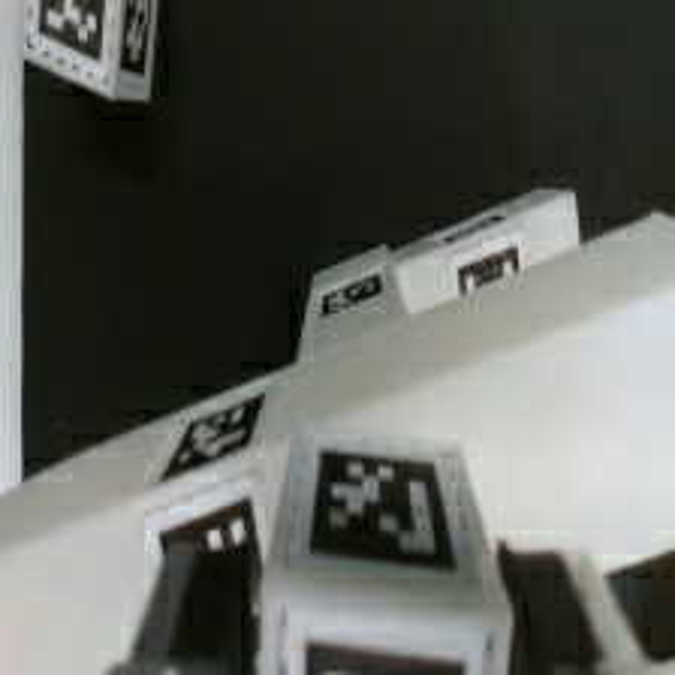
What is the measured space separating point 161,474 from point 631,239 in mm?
109

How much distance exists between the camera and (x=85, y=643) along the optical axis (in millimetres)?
102

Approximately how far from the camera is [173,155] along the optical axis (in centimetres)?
18.6

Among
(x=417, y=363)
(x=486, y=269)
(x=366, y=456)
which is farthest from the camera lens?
(x=486, y=269)

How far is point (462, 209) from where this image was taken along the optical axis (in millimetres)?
187

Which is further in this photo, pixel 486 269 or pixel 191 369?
pixel 191 369

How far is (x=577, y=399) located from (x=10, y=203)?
20.4 centimetres

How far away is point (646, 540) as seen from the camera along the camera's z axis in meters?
0.094

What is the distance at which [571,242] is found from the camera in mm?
160

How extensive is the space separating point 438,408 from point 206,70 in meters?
0.130

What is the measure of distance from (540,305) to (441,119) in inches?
3.65

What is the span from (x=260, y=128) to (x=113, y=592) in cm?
11.4

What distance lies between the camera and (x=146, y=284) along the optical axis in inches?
7.58

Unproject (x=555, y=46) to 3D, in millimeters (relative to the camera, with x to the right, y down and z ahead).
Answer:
(80, -60, 179)

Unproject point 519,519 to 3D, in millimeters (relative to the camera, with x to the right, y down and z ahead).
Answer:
(35, 21, 95)

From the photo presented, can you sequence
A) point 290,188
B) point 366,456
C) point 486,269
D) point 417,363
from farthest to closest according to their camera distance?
point 290,188
point 486,269
point 417,363
point 366,456

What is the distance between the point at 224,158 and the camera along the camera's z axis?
18.6 centimetres

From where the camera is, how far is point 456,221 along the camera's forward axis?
18.8 centimetres

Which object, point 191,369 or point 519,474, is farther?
point 191,369

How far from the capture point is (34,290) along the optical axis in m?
0.193

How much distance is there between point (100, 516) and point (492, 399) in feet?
0.262

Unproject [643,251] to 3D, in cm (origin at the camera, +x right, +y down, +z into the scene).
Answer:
(6.5, -1.0, 10.3)

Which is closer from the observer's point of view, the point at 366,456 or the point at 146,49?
the point at 366,456
